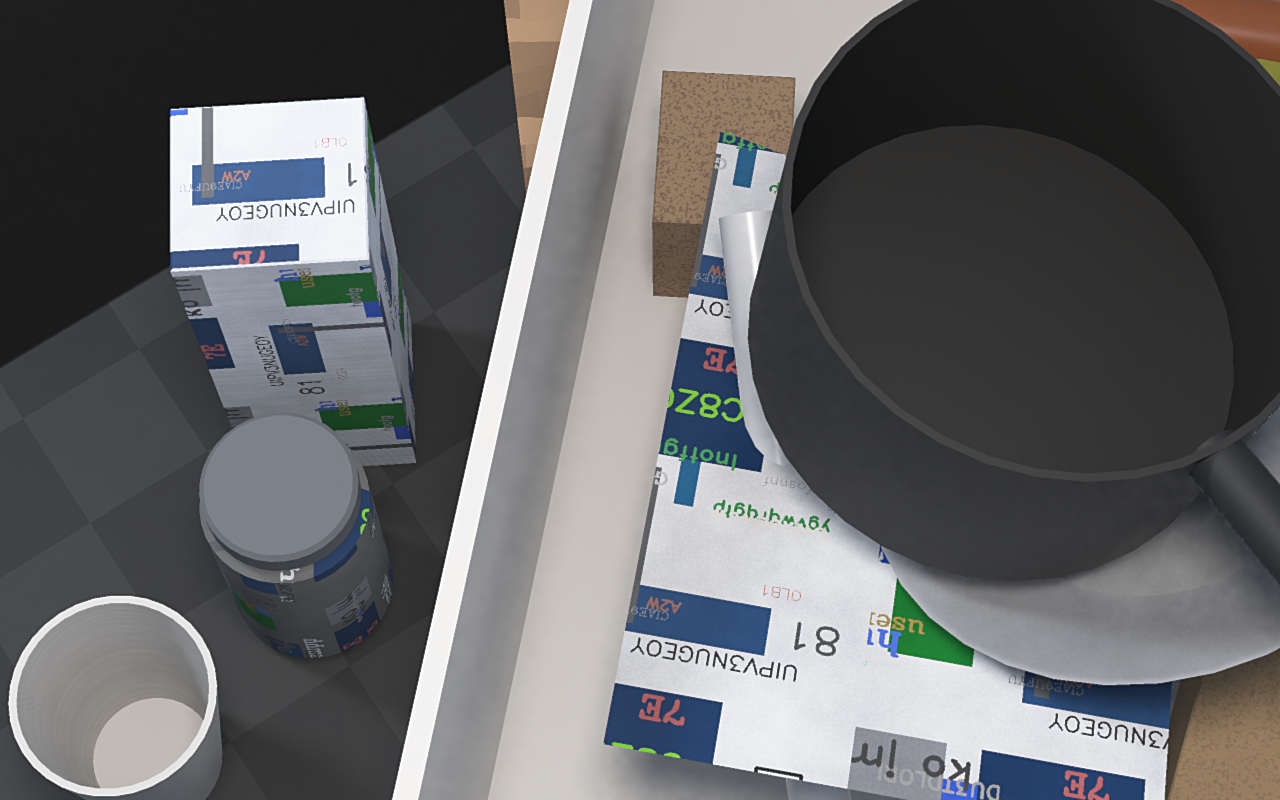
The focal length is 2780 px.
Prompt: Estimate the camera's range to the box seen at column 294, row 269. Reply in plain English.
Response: From the lens, the box seen at column 294, row 269 is about 1.034 m away.

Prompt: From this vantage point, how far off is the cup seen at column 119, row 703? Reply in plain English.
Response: The cup seen at column 119, row 703 lies at roughly 1.178 m from the camera.

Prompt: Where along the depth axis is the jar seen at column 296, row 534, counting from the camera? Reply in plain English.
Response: Seen from the camera, the jar seen at column 296, row 534 lies at a depth of 1.080 m.

